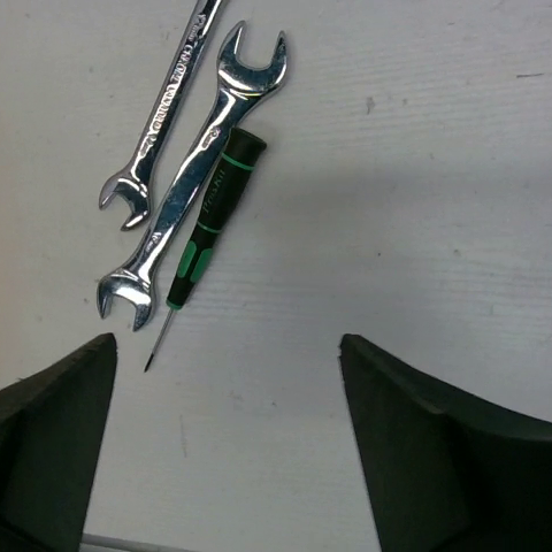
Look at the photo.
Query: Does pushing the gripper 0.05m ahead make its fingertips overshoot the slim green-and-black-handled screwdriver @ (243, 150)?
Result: No
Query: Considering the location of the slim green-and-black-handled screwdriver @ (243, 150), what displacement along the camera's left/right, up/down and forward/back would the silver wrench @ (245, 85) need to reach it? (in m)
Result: 0.001 left, 0.031 down, 0.004 back
